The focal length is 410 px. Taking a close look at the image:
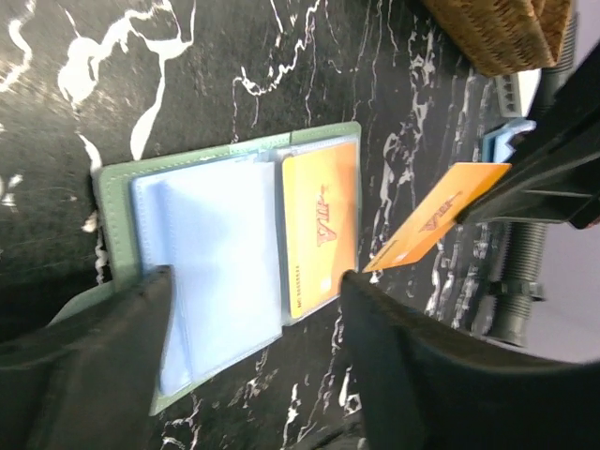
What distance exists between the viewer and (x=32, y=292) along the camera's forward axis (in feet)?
0.396

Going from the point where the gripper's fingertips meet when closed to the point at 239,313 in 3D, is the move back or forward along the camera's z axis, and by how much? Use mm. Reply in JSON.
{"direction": "forward", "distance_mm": 37}

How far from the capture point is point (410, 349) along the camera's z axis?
0.083 m

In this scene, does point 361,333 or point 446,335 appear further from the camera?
point 361,333

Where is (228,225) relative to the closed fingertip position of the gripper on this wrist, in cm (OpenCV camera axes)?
(-1.4, -1.9, 2.4)

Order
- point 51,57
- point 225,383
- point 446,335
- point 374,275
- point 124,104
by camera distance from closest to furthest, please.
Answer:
point 446,335, point 51,57, point 124,104, point 225,383, point 374,275

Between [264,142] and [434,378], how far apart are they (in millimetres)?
141

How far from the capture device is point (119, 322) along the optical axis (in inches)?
3.57

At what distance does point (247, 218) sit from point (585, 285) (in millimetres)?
719

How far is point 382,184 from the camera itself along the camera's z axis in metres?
0.293

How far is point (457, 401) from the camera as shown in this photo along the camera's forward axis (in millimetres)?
63

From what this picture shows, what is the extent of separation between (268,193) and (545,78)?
513mm

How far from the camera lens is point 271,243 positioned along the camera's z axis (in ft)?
0.637

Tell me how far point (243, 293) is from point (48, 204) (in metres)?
0.092

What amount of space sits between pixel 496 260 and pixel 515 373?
62.0 centimetres

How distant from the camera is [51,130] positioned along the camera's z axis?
0.117 meters

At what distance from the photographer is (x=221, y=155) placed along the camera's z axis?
0.556 ft

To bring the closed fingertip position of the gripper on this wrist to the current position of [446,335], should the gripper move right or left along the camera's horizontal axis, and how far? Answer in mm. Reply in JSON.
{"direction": "right", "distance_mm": 48}

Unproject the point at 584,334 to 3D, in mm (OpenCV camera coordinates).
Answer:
(460, 178, 697)

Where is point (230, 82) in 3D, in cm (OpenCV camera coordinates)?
(-3.0, -6.0, 17.0)

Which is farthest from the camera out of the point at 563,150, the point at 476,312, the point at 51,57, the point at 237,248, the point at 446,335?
the point at 476,312

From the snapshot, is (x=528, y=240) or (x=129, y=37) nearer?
(x=129, y=37)

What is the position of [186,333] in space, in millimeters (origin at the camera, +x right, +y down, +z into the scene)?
(-47, 44, 161)

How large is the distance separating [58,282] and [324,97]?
16.0 cm

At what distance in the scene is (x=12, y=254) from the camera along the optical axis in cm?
11.4

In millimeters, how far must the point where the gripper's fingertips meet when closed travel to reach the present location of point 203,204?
37

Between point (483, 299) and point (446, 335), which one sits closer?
point (446, 335)
